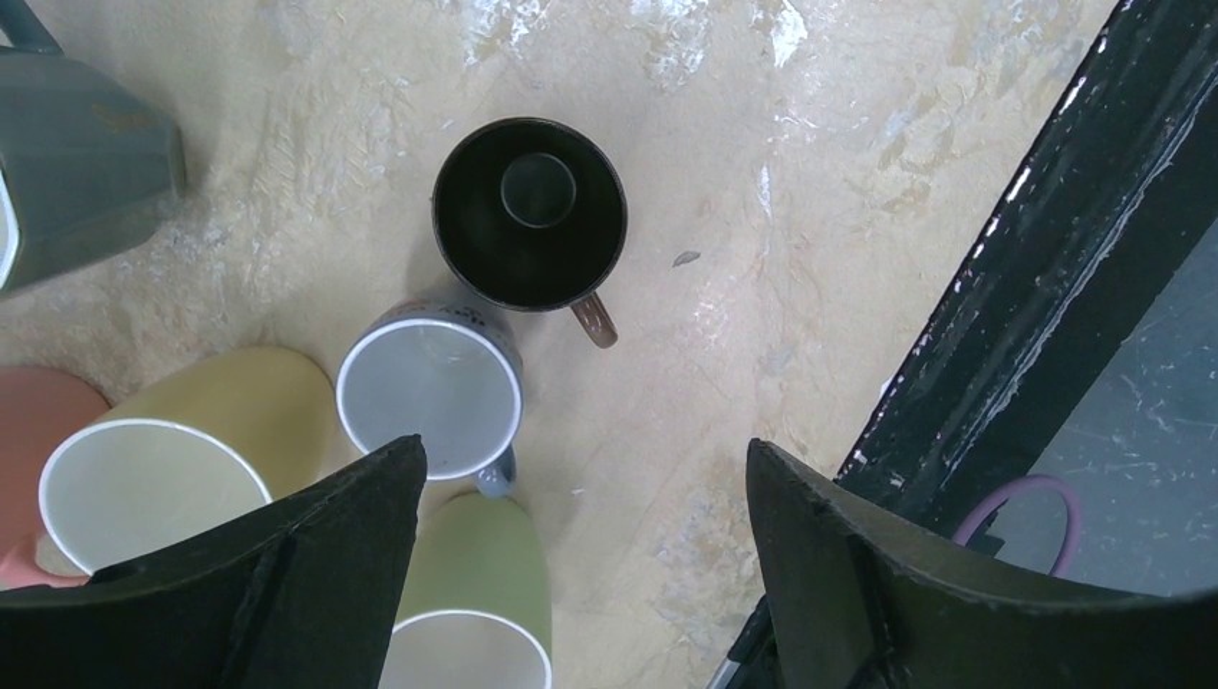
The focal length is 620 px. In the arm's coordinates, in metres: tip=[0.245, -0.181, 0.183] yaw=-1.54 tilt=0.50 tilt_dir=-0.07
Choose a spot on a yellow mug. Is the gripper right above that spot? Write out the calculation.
Yellow mug: at (115, 477)
Going straight down, the gripper lands at: (581, 280)
Offset right in the image ~ -0.183 m
Offset up in the image ~ -0.056 m
Image right, in the arm's axes = (cos(yaw), sin(yaw)) = (cos(-1.54), sin(-1.54)) = (0.031, -1.000)
Image up, in the arm's axes = (-sin(yaw), cos(yaw)) = (1.000, 0.031)
Move = offset right * image right + offset up * image up = -0.183 * (0.031, -1.000) + (-0.056) * (1.000, 0.031) = (-0.062, 0.181) m
Target = tip + move = (0.245, -0.181) + (-0.062, 0.181) = (0.183, 0.000) m
Length of the move = sqrt((-0.062)**2 + 0.181**2) = 0.191 m
Lined up (within 0.02 m)? 0.191 >= 0.02, so no
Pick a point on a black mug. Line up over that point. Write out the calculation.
Black mug: at (526, 200)
Going straight down, the gripper lands at: (581, 280)
Offset right in the image ~ -0.025 m
Offset up in the image ~ 0.041 m
Image right, in the arm's axes = (cos(yaw), sin(yaw)) = (cos(-1.54), sin(-1.54)) = (0.031, -1.000)
Image up, in the arm's axes = (-sin(yaw), cos(yaw)) = (1.000, 0.031)
Move = offset right * image right + offset up * image up = -0.025 * (0.031, -1.000) + 0.041 * (1.000, 0.031) = (0.040, 0.026) m
Target = tip + move = (0.245, -0.181) + (0.040, 0.026) = (0.285, -0.155) m
Length of the move = sqrt(0.040**2 + 0.026**2) = 0.048 m
Lined up already (within 0.02 m)? 0.048 >= 0.02, so no
